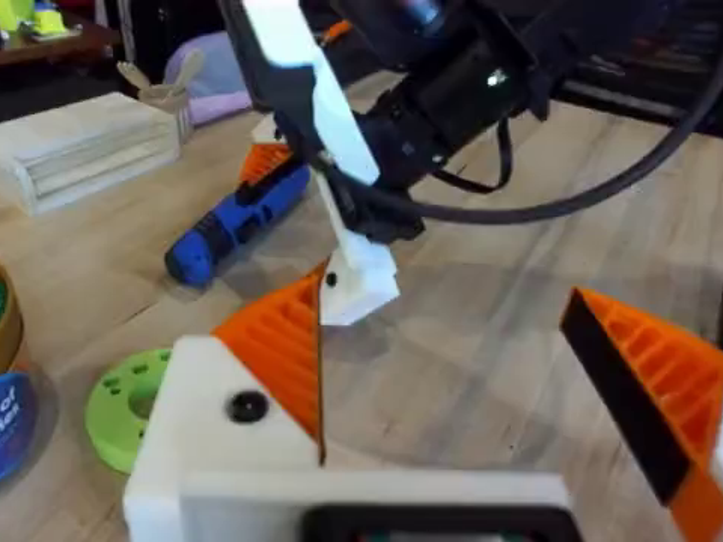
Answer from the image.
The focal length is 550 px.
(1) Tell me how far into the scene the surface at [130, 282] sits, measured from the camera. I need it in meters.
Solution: 0.448 metres
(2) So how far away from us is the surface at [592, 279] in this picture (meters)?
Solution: 0.512 metres
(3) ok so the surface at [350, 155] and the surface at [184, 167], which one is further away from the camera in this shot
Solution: The surface at [184, 167]
